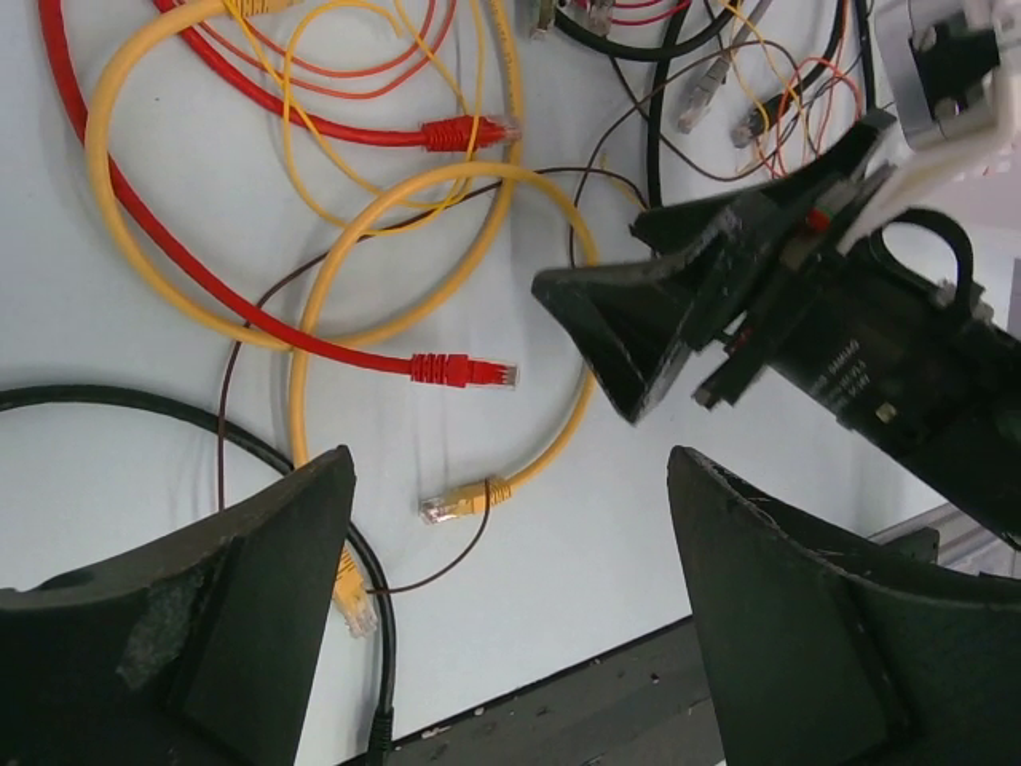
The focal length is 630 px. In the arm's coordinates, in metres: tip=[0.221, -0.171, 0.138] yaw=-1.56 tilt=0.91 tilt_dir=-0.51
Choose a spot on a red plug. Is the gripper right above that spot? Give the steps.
Red plug: at (455, 371)
Where the gripper would land: (342, 396)
Error right in the picture ≈ 0.034 m
Error up in the picture ≈ 0.012 m
Picture right, in the arm's axes = (cos(yaw), sin(yaw)) = (cos(-1.56), sin(-1.56)) = (0.011, -1.000)
Picture up, in the arm's axes = (-sin(yaw), cos(yaw)) = (1.000, 0.011)
Move = error right × picture right + error up × picture up = 0.034 × (0.011, -1.000) + 0.012 × (1.000, 0.011) = (0.012, -0.034) m
Goal = tip + move = (0.221, -0.171) + (0.012, -0.034) = (0.233, -0.205) m
Length of the move = √(0.012² + (-0.034)²) = 0.036 m
Lined up (within 0.02 m)? 0.036 ≥ 0.02, so no
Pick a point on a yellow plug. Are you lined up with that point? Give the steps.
Yellow plug: at (466, 501)
Where the gripper would land: (342, 396)
Error right in the picture ≈ 0.053 m
Error up in the picture ≈ -0.053 m
Picture right, in the arm's axes = (cos(yaw), sin(yaw)) = (cos(-1.56), sin(-1.56)) = (0.011, -1.000)
Picture up, in the arm's axes = (-sin(yaw), cos(yaw)) = (1.000, 0.011)
Move = error right × picture right + error up × picture up = 0.053 × (0.011, -1.000) + (-0.053) × (1.000, 0.011) = (-0.052, -0.054) m
Goal = tip + move = (0.221, -0.171) + (-0.052, -0.054) = (0.169, -0.225) m
Length of the move = √((-0.052)² + (-0.054)²) = 0.075 m
Lined up (within 0.02 m)? 0.075 ≥ 0.02, so no
